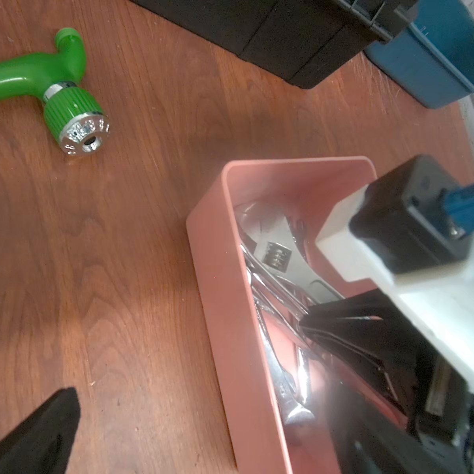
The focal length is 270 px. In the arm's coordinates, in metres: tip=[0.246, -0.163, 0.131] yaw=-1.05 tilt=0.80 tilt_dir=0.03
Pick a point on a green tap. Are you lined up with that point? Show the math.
Green tap: pixel (41, 74)
Spot straight below the gripper: (136, 343)
Error right in the image ~ -0.078 m
Error up in the image ~ 0.167 m
Image right, in the arm's axes = (cos(yaw), sin(yaw)) = (cos(-1.05), sin(-1.05)) = (0.498, -0.867)
Image up, in the arm's axes = (-sin(yaw), cos(yaw)) = (0.867, 0.498)
Move = error right * image right + error up * image up = -0.078 * (0.498, -0.867) + 0.167 * (0.867, 0.498) = (0.106, 0.151) m
Goal = tip + move = (0.246, -0.163) + (0.106, 0.151) = (0.352, -0.012) m
Length of the move = sqrt(0.106**2 + 0.151**2) = 0.184 m
Lined up (within 0.02 m)? 0.184 >= 0.02, so no
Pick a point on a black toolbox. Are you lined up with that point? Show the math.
Black toolbox: pixel (299, 38)
Spot straight below the gripper: (136, 343)
Error right in the image ~ 0.132 m
Error up in the image ~ 0.267 m
Image right, in the arm's axes = (cos(yaw), sin(yaw)) = (cos(-1.05), sin(-1.05)) = (0.498, -0.867)
Image up, in the arm's axes = (-sin(yaw), cos(yaw)) = (0.867, 0.498)
Move = error right * image right + error up * image up = 0.132 * (0.498, -0.867) + 0.267 * (0.867, 0.498) = (0.297, 0.019) m
Goal = tip + move = (0.246, -0.163) + (0.297, 0.019) = (0.543, -0.144) m
Length of the move = sqrt(0.297**2 + 0.019**2) = 0.298 m
Lined up (within 0.02 m)? 0.298 >= 0.02, so no
